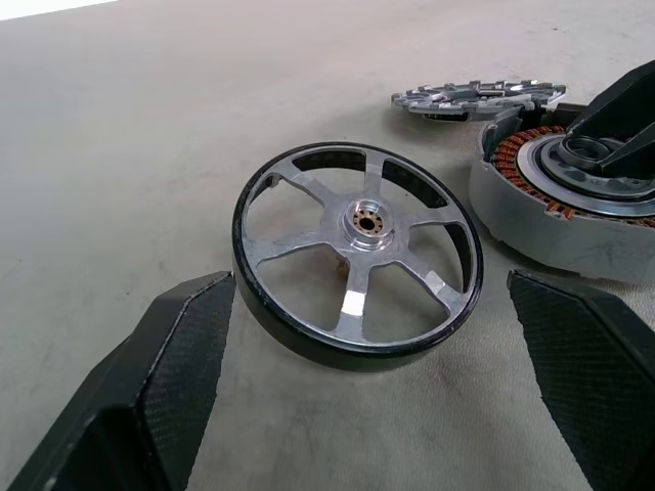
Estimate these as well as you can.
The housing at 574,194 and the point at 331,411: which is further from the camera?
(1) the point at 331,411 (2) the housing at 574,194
2

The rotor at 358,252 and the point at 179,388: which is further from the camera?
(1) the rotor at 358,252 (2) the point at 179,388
1

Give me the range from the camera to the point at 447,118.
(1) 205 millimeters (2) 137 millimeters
1

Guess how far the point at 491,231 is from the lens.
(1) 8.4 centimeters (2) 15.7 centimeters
2

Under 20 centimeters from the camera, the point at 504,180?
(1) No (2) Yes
2

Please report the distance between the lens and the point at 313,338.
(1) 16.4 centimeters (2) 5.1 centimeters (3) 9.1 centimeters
3

